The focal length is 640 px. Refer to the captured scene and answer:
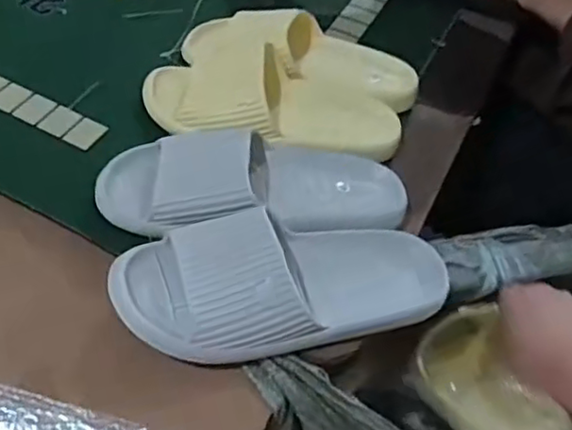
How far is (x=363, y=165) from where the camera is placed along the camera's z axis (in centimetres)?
60.7

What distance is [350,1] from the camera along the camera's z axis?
828 millimetres

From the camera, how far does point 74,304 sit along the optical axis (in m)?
0.511

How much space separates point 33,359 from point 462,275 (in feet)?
1.246

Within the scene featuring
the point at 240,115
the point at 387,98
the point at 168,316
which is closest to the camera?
the point at 168,316

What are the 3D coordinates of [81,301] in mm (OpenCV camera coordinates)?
(-169, 71, 514)

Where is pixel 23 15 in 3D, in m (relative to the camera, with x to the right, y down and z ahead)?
(-0.302, -0.229, 0.704)

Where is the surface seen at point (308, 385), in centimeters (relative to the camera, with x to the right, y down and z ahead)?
(1.5, 12.9, 50.0)

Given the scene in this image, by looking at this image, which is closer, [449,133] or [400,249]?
[400,249]

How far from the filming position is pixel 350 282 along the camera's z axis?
21.15 inches

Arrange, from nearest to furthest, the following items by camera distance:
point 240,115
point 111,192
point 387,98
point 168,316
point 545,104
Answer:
point 168,316, point 111,192, point 240,115, point 387,98, point 545,104

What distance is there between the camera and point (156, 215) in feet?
1.714

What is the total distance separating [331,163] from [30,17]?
1.284 feet

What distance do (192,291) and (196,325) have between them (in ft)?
0.084

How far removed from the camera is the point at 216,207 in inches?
20.62

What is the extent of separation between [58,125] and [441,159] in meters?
0.399

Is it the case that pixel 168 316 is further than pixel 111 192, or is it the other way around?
pixel 111 192

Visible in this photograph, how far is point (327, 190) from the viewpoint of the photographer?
592 millimetres

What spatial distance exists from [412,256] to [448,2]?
0.437 m

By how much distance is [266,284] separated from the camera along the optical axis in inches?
18.62

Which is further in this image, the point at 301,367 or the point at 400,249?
the point at 400,249

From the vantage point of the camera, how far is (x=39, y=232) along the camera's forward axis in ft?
1.788

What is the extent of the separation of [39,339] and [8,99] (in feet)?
0.860
